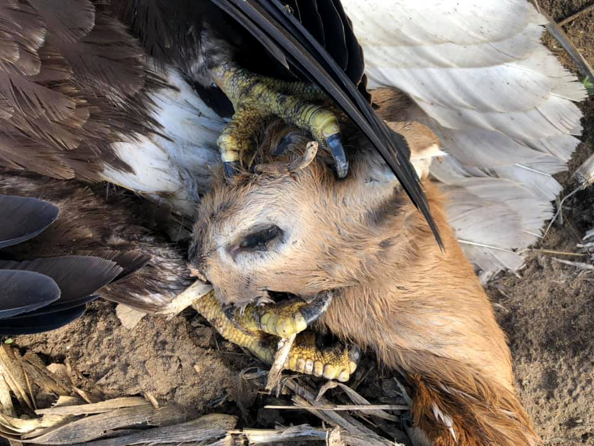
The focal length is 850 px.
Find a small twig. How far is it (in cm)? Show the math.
Position in the image: (343, 407)
Edges: (264, 407), (408, 407)
Size in pixels = 408 - 264 = 144 px
Actual size: about 11.0 cm
Distance = focal length * actual size / size in pixels = 850 * 11.0 / 144 = 64.9 cm
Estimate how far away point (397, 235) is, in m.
0.595
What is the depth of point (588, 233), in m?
0.723
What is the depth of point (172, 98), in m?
0.633
